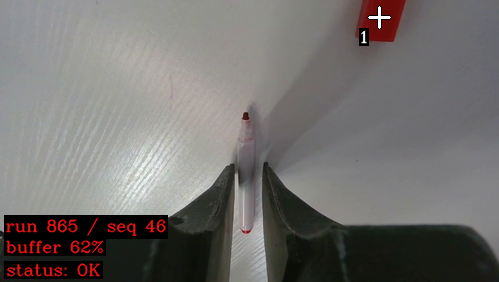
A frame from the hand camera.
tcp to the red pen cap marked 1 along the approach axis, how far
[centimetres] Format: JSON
{"result_cm": 1.6}
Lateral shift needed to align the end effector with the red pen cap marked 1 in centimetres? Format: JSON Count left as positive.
{"left_cm": -5.0}
